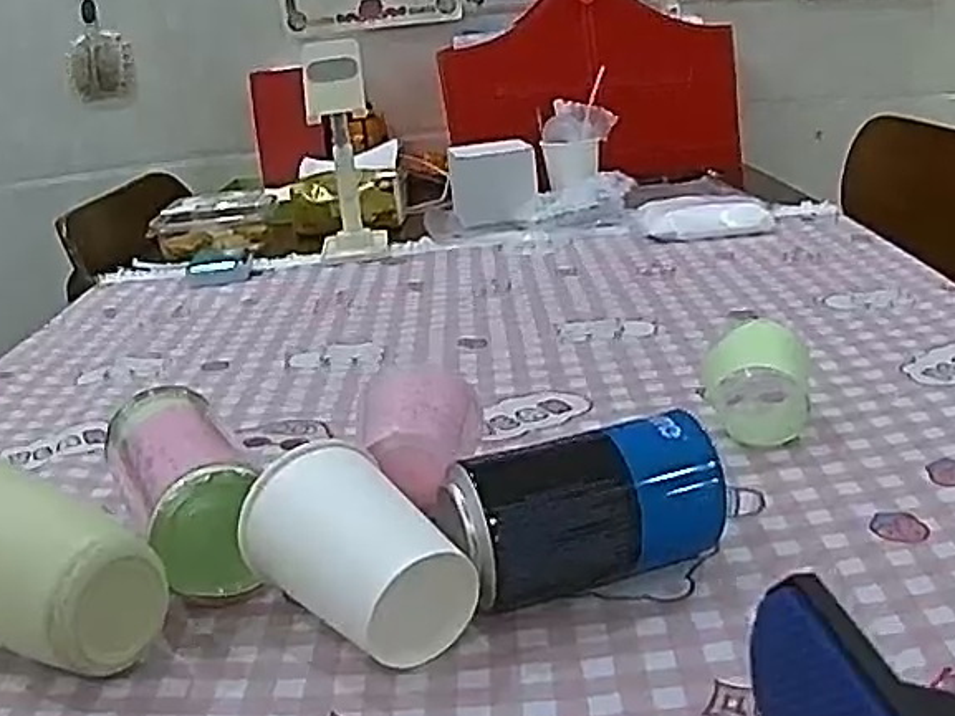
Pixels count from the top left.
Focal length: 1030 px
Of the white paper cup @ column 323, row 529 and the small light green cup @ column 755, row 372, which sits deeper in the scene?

the small light green cup

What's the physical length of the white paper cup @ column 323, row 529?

around 105 mm

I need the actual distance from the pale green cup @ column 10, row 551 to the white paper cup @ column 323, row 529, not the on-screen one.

around 127 mm

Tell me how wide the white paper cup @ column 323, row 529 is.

around 58 mm

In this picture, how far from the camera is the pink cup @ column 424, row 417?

around 509 mm

